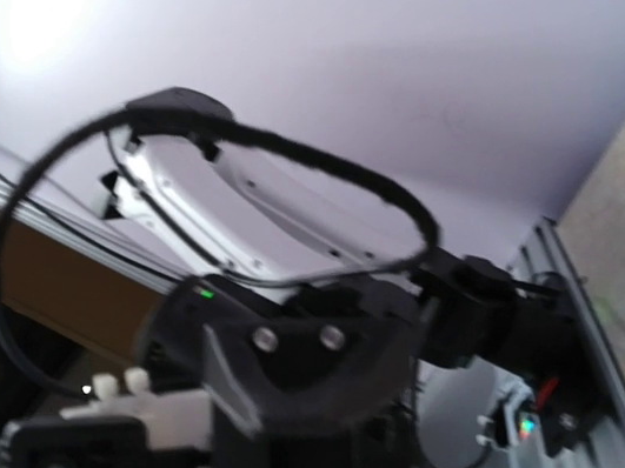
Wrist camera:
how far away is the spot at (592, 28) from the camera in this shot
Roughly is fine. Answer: 57 cm
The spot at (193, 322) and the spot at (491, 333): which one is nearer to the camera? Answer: The spot at (193, 322)
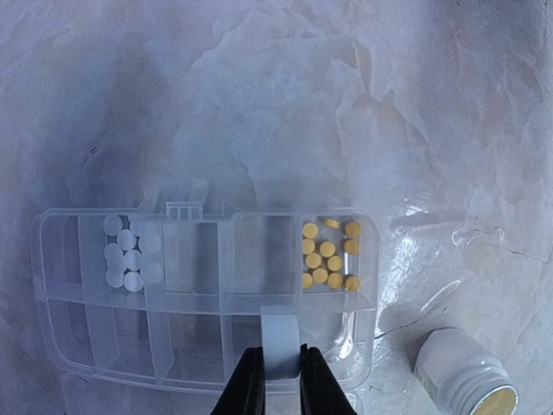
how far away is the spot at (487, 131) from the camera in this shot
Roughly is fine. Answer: 11 cm
